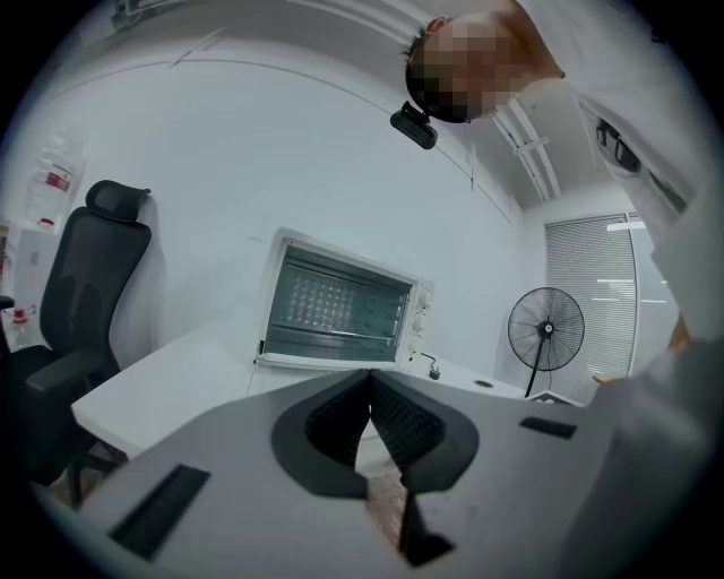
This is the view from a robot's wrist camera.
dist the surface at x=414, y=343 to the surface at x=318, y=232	22.1in
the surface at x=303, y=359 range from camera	13.0in
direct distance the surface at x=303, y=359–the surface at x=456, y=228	46.2in
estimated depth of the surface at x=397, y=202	32.9in
